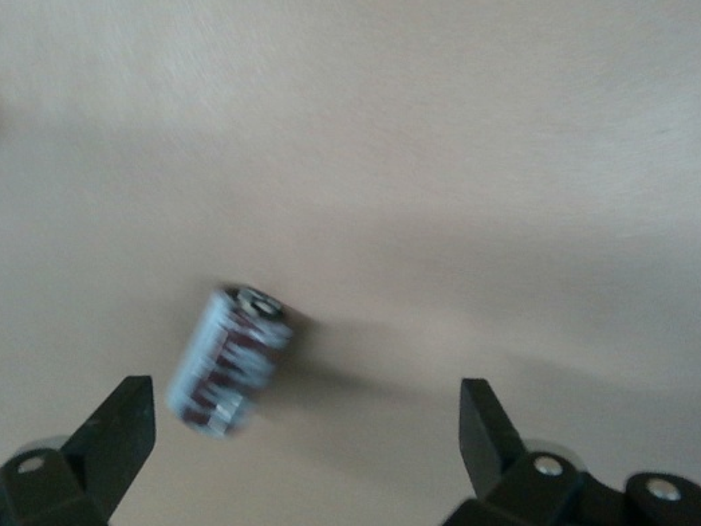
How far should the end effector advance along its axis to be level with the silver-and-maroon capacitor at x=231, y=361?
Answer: 1.4 centimeters.
